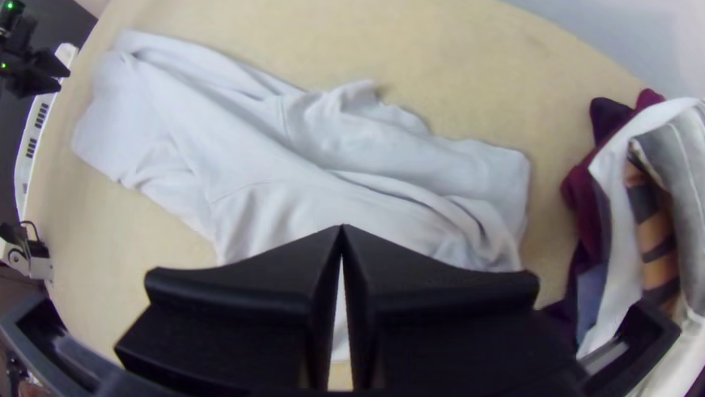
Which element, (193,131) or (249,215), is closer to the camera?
(249,215)

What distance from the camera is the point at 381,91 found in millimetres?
220

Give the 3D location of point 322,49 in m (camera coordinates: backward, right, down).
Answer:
(-0.233, -0.028, -0.140)

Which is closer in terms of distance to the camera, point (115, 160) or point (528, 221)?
point (528, 221)

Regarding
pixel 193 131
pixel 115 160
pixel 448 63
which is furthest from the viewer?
pixel 115 160

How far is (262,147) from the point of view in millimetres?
209

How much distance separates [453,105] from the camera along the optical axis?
209 mm

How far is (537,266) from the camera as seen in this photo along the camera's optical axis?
0.608 ft

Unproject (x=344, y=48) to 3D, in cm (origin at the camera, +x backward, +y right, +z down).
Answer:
(-23.0, -0.7, -13.8)

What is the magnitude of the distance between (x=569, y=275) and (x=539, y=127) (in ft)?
0.43

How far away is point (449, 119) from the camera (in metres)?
0.21

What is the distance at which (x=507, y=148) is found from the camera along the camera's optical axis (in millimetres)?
187

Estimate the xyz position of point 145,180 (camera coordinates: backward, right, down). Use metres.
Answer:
(-0.247, -0.230, -0.012)

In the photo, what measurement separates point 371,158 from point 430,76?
0.303 ft

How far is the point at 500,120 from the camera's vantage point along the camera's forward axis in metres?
0.20

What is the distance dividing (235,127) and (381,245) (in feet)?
0.64

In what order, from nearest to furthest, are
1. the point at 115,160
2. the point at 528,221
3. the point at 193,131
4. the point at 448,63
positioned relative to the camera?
1. the point at 528,221
2. the point at 448,63
3. the point at 193,131
4. the point at 115,160

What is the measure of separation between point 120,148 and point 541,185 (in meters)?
0.47

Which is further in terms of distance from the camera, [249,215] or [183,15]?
[183,15]

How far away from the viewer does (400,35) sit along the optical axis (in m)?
0.22

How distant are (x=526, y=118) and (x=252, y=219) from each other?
24.1cm

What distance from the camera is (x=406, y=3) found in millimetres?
225

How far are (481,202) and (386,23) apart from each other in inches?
7.32
